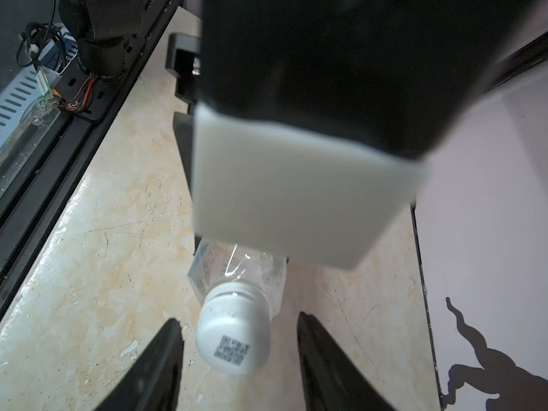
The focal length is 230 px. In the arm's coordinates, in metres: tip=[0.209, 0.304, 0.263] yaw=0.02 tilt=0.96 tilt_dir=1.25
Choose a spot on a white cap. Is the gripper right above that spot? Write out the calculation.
White cap: at (233, 338)
Spot straight below the gripper: (241, 329)
Error right in the image ≈ -0.005 m
Error up in the image ≈ -0.003 m
Image right, in the arm's axes = (cos(yaw), sin(yaw)) = (cos(0.02), sin(0.02)) = (1.000, 0.020)
Image up, in the arm's axes = (-sin(yaw), cos(yaw)) = (-0.020, 1.000)
Move = error right × image right + error up × image up = -0.005 × (1.000, 0.020) + (-0.003) × (-0.020, 1.000) = (-0.005, -0.003) m
Goal = tip + move = (0.209, 0.304) + (-0.005, -0.003) = (0.204, 0.301) m
Distance to move = √((-0.005)² + (-0.003)²) = 0.006 m
Lined up (within 0.02 m)? 0.006 < 0.02, so yes
